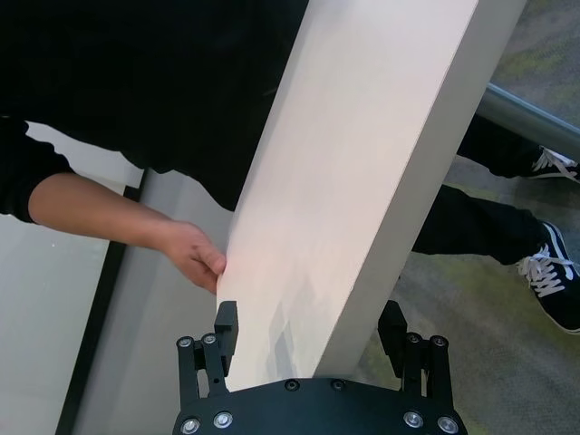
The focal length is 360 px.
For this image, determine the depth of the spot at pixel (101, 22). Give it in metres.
Approx. 0.419 metres.
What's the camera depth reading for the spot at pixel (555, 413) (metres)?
Approx. 0.764 metres.
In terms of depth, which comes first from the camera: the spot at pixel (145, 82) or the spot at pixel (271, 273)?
The spot at pixel (271, 273).
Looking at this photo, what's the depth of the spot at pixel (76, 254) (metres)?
Approx. 1.203 metres.
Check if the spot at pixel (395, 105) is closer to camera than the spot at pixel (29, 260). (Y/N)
Y.
